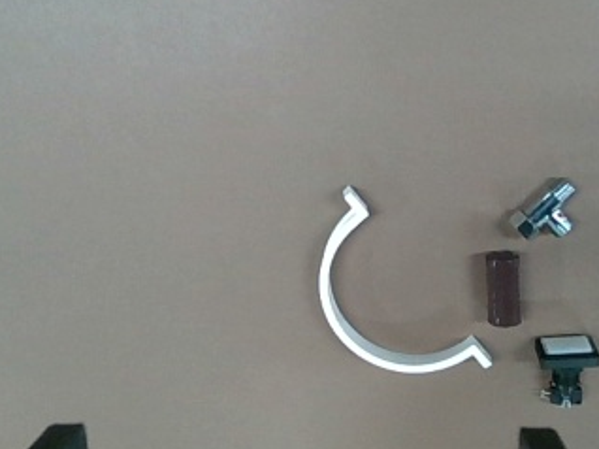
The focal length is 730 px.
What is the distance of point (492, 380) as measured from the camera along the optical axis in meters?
0.664

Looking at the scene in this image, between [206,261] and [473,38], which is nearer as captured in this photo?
[473,38]

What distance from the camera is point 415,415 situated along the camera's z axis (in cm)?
68.2

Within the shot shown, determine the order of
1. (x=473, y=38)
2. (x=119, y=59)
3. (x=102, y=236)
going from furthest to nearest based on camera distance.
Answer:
(x=102, y=236) > (x=119, y=59) > (x=473, y=38)

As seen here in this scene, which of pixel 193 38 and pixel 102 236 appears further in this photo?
pixel 102 236

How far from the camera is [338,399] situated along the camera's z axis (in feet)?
2.254

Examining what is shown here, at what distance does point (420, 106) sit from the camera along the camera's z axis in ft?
2.011

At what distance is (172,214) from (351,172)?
6.50 inches

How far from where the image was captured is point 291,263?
661 millimetres

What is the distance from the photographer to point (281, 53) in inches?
24.29

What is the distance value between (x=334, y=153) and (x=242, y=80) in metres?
0.101

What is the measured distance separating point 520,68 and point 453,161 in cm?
9.6

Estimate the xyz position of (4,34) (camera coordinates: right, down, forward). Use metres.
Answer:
(-0.255, -0.165, 0.643)

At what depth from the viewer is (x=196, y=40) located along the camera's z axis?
623mm

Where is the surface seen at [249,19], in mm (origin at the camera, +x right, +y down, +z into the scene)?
(-42, -173, 613)

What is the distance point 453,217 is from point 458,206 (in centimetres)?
1.1

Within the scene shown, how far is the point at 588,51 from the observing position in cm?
58.5

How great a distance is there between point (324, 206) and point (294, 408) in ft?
0.645

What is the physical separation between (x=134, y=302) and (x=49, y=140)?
165 mm

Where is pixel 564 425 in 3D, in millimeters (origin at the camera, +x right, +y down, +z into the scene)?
(245, 185, 666)

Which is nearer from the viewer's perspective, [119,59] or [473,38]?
[473,38]

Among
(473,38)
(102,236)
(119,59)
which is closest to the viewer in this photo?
(473,38)

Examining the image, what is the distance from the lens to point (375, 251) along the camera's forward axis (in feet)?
2.128
